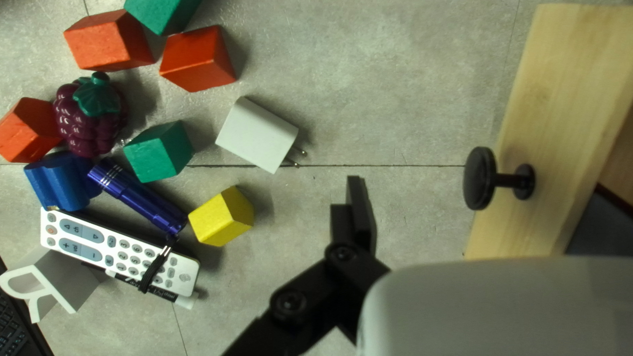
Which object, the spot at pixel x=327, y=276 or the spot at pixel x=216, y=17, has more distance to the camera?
The spot at pixel x=216, y=17.
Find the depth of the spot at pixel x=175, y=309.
0.394 m.
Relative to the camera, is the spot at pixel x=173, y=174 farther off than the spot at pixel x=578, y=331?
Yes.
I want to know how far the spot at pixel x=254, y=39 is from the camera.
0.259 m.
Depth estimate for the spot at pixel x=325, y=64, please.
0.265 m.
